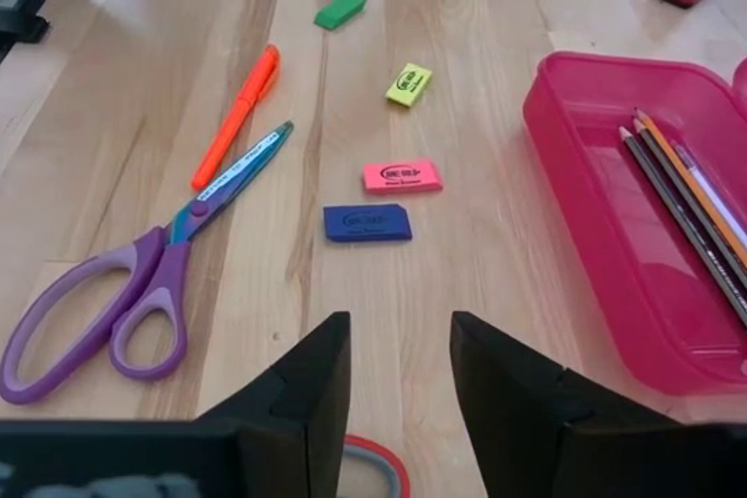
[request] To tap the purple-handled scissors on the edge farthest from the gripper, which edge should the gripper aim for, right or left as seen by the camera?
[reply] left
[request] A puck slides from the purple-handled scissors horizontally toward the left border of the image. Will it go over the image's central vertical line?
[reply] no
